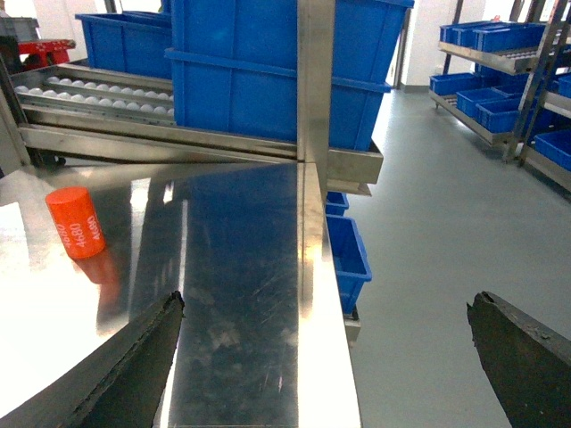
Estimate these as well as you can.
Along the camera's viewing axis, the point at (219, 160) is 76.7 centimetres out.
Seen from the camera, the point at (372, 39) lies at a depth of 70.1 centimetres.
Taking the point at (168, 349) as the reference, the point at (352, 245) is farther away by 114.9 centimetres.
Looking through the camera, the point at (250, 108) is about 78.3 centimetres away.
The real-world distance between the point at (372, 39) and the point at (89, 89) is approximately 81.4 centimetres.
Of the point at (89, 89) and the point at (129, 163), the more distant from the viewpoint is the point at (89, 89).
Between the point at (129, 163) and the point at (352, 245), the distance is 76.5 centimetres.
